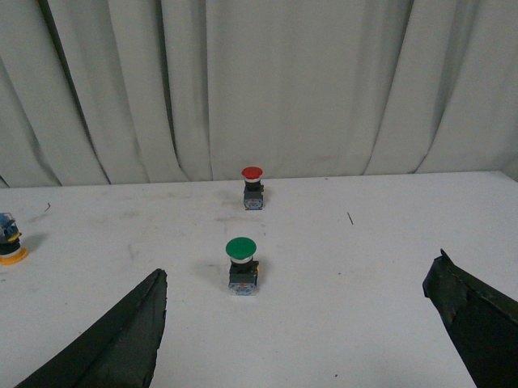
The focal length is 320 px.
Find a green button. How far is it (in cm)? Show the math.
Pixel: (241, 248)
Edge pixels: (226, 248), (256, 248)
Span in the image = 256 - 226 = 30 px
True span ~ 3.7 cm
Depth = focal length * true span / span in the image = 320 * 3.7 / 30 = 39.5 cm
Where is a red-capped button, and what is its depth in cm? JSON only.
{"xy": [251, 173], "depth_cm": 57.9}
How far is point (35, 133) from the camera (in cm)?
63.0
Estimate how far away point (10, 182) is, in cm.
70.7
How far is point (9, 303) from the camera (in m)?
0.432
